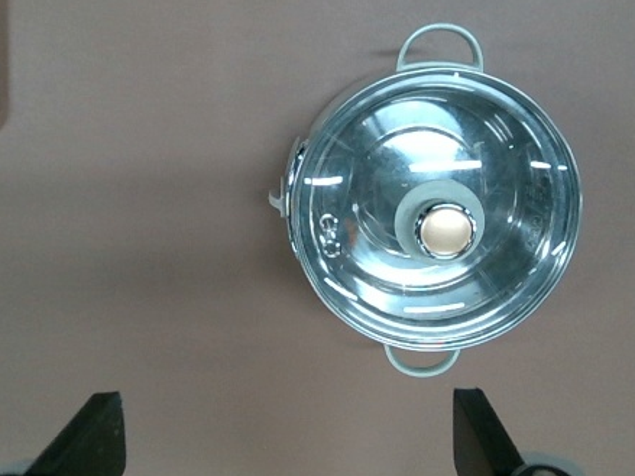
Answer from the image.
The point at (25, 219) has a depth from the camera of 0.61 meters.
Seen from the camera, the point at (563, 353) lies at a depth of 0.62 meters.
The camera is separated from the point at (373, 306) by 0.50 meters.
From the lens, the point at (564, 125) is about 0.56 meters away.
